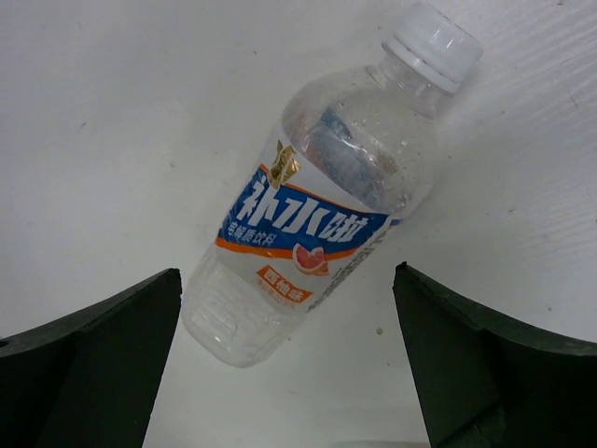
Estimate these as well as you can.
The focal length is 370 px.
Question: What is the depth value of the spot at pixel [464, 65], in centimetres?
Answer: Estimated at 12.0 centimetres.

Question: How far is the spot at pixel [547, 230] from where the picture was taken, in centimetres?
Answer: About 16.8 centimetres.

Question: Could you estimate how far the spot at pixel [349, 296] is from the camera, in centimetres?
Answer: I'd estimate 23.0 centimetres.

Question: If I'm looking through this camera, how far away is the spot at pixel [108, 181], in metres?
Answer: 0.277 metres.

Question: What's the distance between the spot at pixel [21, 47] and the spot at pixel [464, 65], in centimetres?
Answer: Just about 29.3 centimetres.

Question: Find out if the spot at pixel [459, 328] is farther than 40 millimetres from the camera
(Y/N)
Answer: Y

